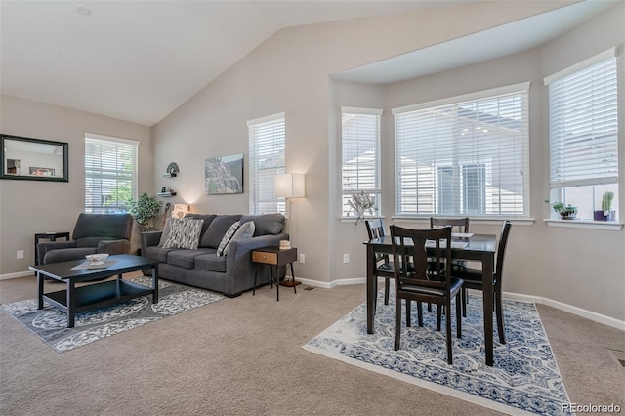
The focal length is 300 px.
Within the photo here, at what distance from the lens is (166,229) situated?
480cm

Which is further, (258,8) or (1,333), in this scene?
(258,8)

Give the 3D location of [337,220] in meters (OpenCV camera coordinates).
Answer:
(0.35, 0.17, 4.23)

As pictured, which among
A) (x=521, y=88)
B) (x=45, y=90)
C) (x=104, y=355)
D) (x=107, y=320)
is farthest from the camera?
(x=45, y=90)

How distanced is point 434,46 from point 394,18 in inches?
25.9

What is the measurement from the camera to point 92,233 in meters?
5.01

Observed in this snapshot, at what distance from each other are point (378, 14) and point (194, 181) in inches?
162

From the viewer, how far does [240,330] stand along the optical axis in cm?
265

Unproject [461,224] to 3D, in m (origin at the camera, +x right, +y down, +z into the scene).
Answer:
(1.67, 0.18, 3.34)

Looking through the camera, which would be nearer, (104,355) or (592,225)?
(104,355)

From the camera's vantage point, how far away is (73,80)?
458 cm

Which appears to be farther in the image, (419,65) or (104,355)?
(419,65)

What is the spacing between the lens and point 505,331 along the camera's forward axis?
2598 mm

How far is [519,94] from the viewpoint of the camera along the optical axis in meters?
3.47

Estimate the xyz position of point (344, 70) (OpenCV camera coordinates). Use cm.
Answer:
(42, -181, 392)

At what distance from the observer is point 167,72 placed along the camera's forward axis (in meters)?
4.89

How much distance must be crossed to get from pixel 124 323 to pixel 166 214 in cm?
369

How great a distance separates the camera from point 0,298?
3561 millimetres

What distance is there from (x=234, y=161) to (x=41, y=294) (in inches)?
118

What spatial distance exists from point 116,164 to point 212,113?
89.9 inches

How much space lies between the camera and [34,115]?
15.8 feet

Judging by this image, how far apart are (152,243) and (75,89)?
277cm

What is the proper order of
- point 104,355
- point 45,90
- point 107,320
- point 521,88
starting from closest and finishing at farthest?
point 104,355 → point 107,320 → point 521,88 → point 45,90
